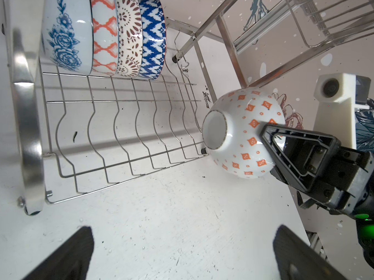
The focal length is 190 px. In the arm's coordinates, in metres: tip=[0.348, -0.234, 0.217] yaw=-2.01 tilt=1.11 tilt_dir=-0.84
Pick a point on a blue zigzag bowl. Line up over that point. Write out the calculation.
Blue zigzag bowl: pixel (152, 35)
Spot straight below the gripper: (79, 237)
Offset right in the picture: about 0.001 m
Offset up in the picture: about 0.205 m
Picture right, in the arm's axes = (cos(yaw), sin(yaw)) = (cos(-2.01), sin(-2.01)) = (-0.425, -0.905)
Picture up, in the arm's axes = (-sin(yaw), cos(yaw)) = (0.905, -0.425)
Move = offset right * picture right + offset up * picture up = 0.001 * (-0.425, -0.905) + 0.205 * (0.905, -0.425) = (0.185, -0.088) m
Goal = tip + move = (0.348, -0.234) + (0.185, -0.088) = (0.533, -0.322) m
Length of the move = sqrt(0.185^2 + (-0.088)^2) = 0.205 m
Lined up already (within 0.02 m)? 0.205 >= 0.02, so no
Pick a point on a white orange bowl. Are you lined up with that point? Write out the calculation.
White orange bowl: pixel (239, 135)
Spot straight below the gripper: (79, 237)
Offset right in the picture: about 0.102 m
Offset up in the picture: about 0.092 m
Picture right, in the arm's axes = (cos(yaw), sin(yaw)) = (cos(-2.01), sin(-2.01)) = (-0.425, -0.905)
Picture up, in the arm's axes = (-sin(yaw), cos(yaw)) = (0.905, -0.425)
Move = offset right * picture right + offset up * picture up = 0.102 * (-0.425, -0.905) + 0.092 * (0.905, -0.425) = (0.040, -0.131) m
Goal = tip + move = (0.348, -0.234) + (0.040, -0.131) = (0.388, -0.365) m
Length of the move = sqrt(0.040^2 + (-0.131)^2) = 0.137 m
Lined up (within 0.02 m)? 0.137 >= 0.02, so no
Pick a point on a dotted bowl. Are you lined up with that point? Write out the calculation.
Dotted bowl: pixel (129, 29)
Spot straight below the gripper: (79, 237)
Offset right in the picture: about -0.026 m (measured in the arm's xy plane; from this camera angle, the point appears right of the landing spot)
Offset up in the picture: about 0.194 m
Picture right, in the arm's axes = (cos(yaw), sin(yaw)) = (cos(-2.01), sin(-2.01)) = (-0.425, -0.905)
Picture up, in the arm's axes = (-sin(yaw), cos(yaw)) = (0.905, -0.425)
Move = offset right * picture right + offset up * picture up = -0.026 * (-0.425, -0.905) + 0.194 * (0.905, -0.425) = (0.187, -0.059) m
Goal = tip + move = (0.348, -0.234) + (0.187, -0.059) = (0.535, -0.293) m
Length of the move = sqrt(0.187^2 + (-0.059)^2) = 0.196 m
Lined up (within 0.02 m)? 0.196 >= 0.02, so no
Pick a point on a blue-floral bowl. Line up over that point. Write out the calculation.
Blue-floral bowl: pixel (65, 21)
Spot straight below the gripper: (79, 237)
Offset right in the picture: about -0.082 m
Offset up in the picture: about 0.163 m
Picture right, in the arm's axes = (cos(yaw), sin(yaw)) = (cos(-2.01), sin(-2.01)) = (-0.425, -0.905)
Picture up, in the arm's axes = (-sin(yaw), cos(yaw)) = (0.905, -0.425)
Move = offset right * picture right + offset up * picture up = -0.082 * (-0.425, -0.905) + 0.163 * (0.905, -0.425) = (0.182, 0.005) m
Goal = tip + move = (0.348, -0.234) + (0.182, 0.005) = (0.530, -0.229) m
Length of the move = sqrt(0.182^2 + 0.005^2) = 0.182 m
Lined up already (within 0.02 m)? 0.182 >= 0.02, so no
